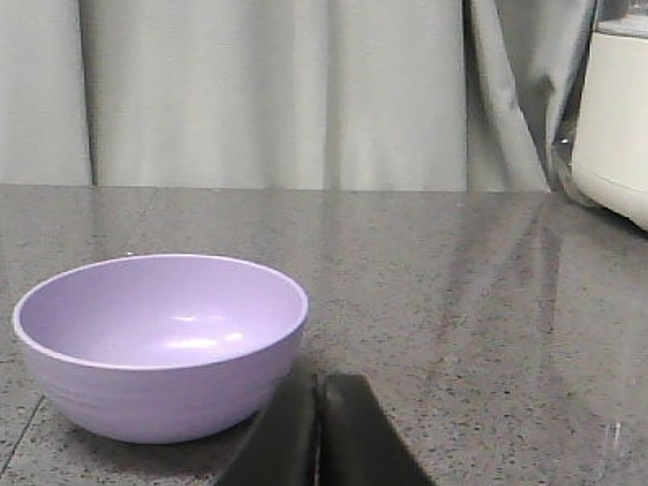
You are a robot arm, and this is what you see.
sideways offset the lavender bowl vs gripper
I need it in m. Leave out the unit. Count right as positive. -0.082
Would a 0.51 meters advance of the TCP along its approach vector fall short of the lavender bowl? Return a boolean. False
